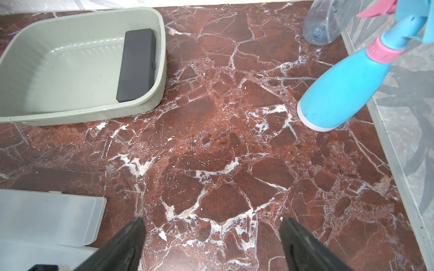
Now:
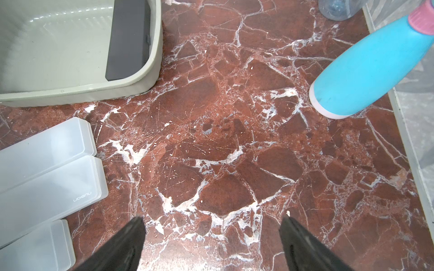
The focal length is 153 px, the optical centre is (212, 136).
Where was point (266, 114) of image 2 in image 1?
[259, 128]
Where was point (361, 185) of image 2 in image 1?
[348, 192]
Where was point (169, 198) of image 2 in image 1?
[172, 206]
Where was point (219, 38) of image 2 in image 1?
[216, 62]
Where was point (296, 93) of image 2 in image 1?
[285, 109]
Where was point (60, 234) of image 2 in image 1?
[72, 241]
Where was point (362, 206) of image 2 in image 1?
[350, 211]
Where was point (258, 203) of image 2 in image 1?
[253, 210]
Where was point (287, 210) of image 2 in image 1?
[281, 216]
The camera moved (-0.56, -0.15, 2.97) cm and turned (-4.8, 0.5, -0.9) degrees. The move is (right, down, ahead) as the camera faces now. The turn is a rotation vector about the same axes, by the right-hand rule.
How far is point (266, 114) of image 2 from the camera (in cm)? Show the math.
In image 1: (259, 128)
Lens distortion: small
Without the rotation = (259, 128) rotated by (4.8, -0.5, 0.9) degrees = (258, 116)
Shift in x = 258 − 266 = -8 px, too small to triangulate
Depth by eye ≈ 27.9 cm
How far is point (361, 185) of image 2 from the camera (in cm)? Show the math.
In image 1: (348, 192)
Lens distortion: small
Without the rotation = (348, 192) rotated by (4.8, -0.5, 0.9) degrees = (341, 180)
Shift in x = 341 − 361 = -20 px
Pixels from centre = 341 − 212 = 129 px
Depth = (focal length × move right − pixels from centre × move ahead) / shift = (153 × (-0.56) − 129 × 2.97) / (-20) = (-85.68 − 383.13) / (-20) = -468.81 / (-20) = 23.4 cm
